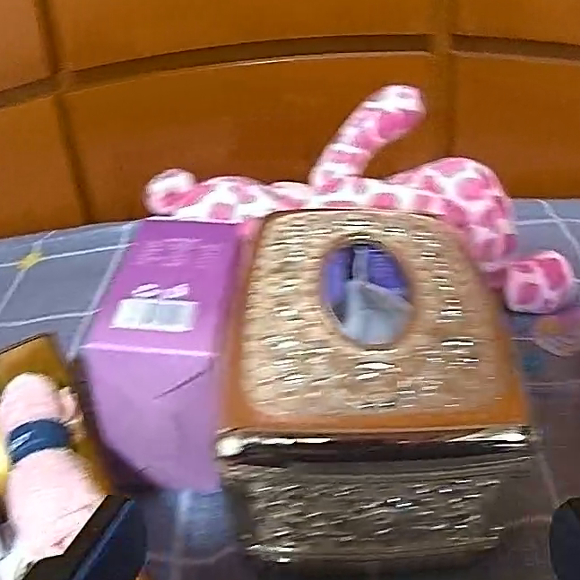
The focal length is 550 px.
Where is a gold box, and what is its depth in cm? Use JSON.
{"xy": [353, 454], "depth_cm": 17.9}
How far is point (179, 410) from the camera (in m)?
0.238
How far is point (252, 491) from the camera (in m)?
0.189
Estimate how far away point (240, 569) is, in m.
0.242
